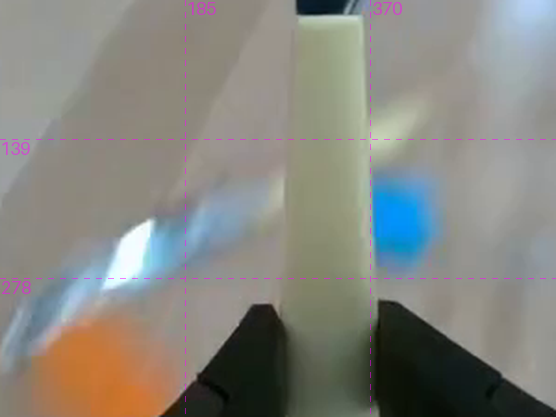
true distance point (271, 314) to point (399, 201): 19cm
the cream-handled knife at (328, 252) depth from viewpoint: 10cm
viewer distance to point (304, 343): 9cm
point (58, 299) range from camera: 19cm
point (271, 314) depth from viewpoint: 10cm
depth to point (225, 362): 8cm
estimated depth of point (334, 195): 10cm
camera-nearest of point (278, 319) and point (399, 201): Point (278, 319)
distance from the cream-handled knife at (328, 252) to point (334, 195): 1cm
